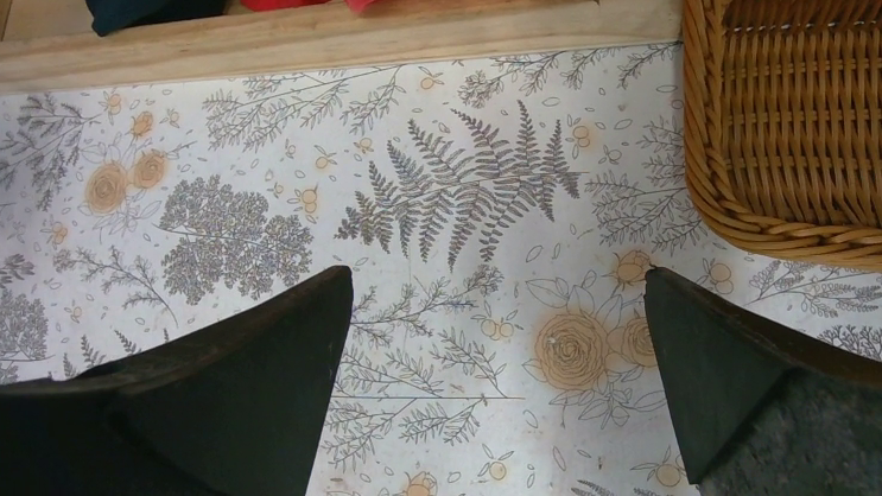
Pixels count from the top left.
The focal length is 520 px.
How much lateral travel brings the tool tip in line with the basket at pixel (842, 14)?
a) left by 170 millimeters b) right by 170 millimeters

b

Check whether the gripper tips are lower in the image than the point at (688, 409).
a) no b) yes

a

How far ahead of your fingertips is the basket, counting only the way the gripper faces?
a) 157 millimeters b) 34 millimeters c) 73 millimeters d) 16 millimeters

a

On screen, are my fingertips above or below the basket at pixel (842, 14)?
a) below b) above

a

